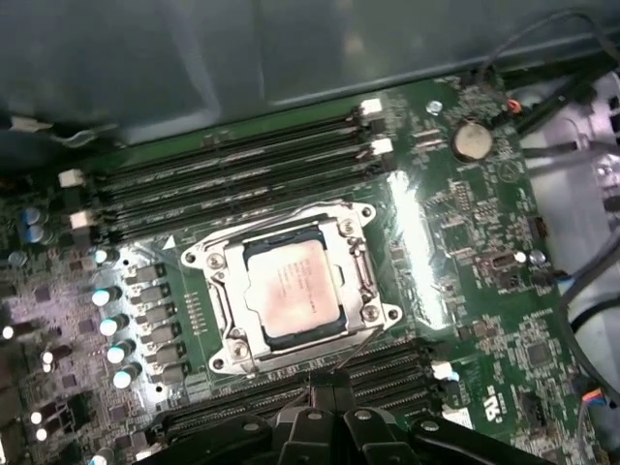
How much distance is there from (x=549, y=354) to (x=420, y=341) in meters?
0.077

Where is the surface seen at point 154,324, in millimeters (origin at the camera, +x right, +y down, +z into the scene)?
(-77, 44, 192)

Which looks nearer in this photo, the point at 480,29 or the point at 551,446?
the point at 480,29

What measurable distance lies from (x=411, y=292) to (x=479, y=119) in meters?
0.100

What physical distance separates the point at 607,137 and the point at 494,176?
0.082 metres

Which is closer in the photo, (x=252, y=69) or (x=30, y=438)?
(x=252, y=69)

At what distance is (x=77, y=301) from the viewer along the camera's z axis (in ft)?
0.625

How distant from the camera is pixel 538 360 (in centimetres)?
21.1

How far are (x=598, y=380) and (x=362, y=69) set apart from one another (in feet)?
0.667

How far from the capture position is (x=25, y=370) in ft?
0.612

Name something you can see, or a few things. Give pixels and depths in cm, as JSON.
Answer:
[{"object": "cpu cover", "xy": [357, 274], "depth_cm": 19.7}, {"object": "locking lever", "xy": [366, 344], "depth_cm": 20.2}, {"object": "motherboard", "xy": [455, 243], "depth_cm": 20.9}]

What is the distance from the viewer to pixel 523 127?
0.224m

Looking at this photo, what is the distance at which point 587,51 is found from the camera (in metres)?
0.232

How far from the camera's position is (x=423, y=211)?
0.208 m

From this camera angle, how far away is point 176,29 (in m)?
0.119

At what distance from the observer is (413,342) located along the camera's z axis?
20.1 centimetres

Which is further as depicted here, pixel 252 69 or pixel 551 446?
pixel 551 446

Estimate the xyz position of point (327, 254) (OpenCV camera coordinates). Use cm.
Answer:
(1.0, 0.9, 19.6)
